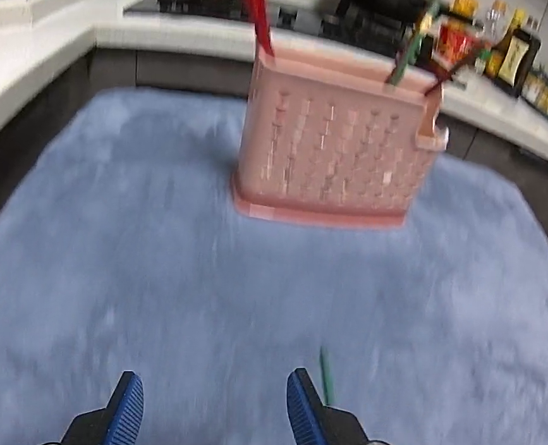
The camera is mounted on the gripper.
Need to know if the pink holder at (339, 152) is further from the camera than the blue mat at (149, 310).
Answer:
Yes
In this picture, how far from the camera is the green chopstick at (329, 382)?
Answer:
Approximately 25.4 cm
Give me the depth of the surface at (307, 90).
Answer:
Approximately 28.4 cm
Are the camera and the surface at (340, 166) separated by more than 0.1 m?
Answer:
Yes
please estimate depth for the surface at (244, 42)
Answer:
Approximately 64.2 cm
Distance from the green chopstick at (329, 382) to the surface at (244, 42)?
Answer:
Approximately 58.6 cm
